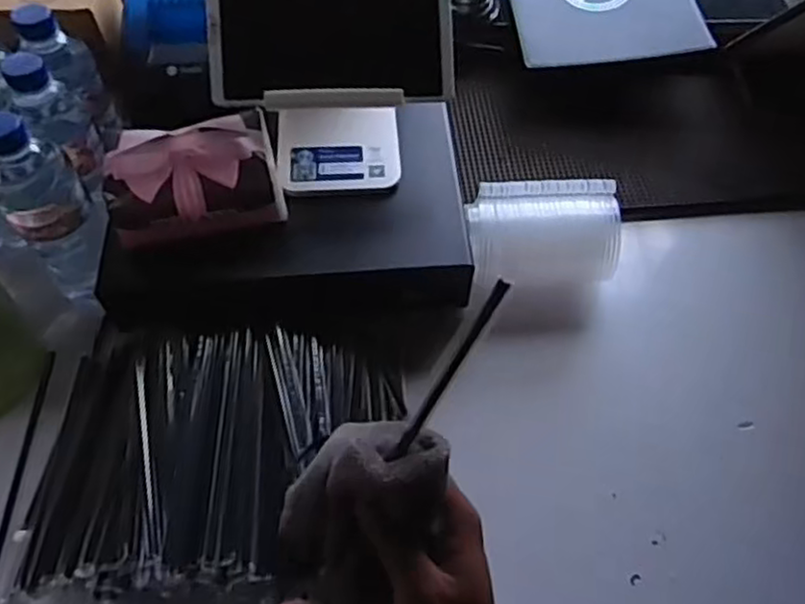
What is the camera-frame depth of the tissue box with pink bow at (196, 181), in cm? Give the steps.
Edges: (108, 195), (276, 169)
Physical size across the view ≈ 15.0 cm
Size in the image = √((276 − 108)² + (195 − 169)²) = 170 px
Focal length ≈ 700 px
Distance = focal length × physical size / size in the image = 700 × 15.0 / 170 = 61.8 cm
